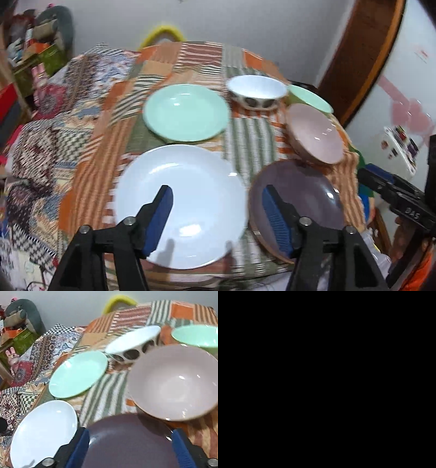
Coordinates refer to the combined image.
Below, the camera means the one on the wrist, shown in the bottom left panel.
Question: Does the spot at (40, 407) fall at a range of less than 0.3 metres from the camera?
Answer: No.

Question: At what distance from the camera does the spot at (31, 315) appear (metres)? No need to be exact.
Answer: 1.52 metres.

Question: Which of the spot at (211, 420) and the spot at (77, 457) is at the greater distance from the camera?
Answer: The spot at (211, 420).

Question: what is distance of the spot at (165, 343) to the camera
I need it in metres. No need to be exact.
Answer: 0.38 metres.

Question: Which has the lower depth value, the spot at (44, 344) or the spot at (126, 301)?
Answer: The spot at (44, 344).

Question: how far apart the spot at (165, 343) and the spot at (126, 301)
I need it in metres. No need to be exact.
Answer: 1.27 metres.

